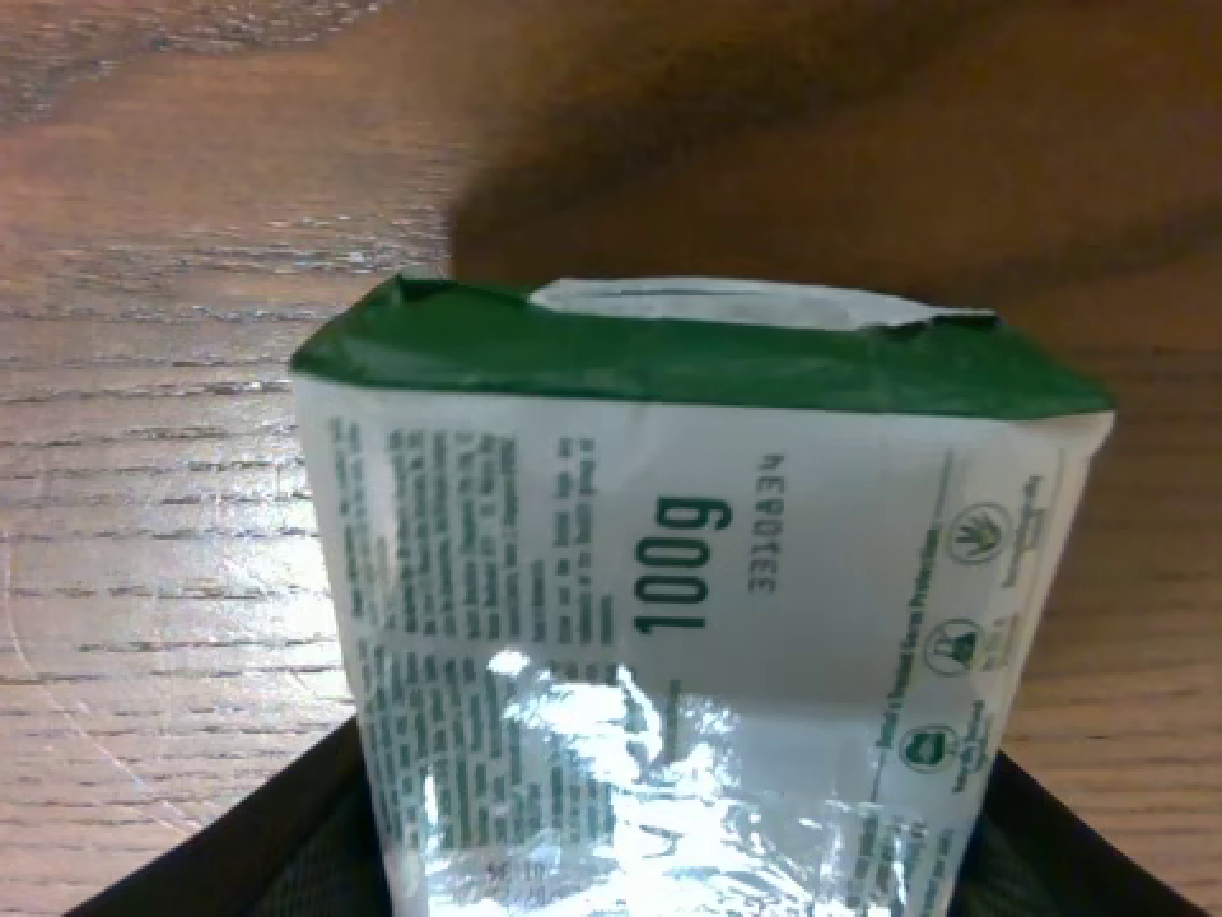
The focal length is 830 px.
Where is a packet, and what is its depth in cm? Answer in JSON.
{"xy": [698, 495], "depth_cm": 5.5}
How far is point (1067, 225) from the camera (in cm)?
7.8
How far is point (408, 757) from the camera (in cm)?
6.5
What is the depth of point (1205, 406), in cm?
8.4
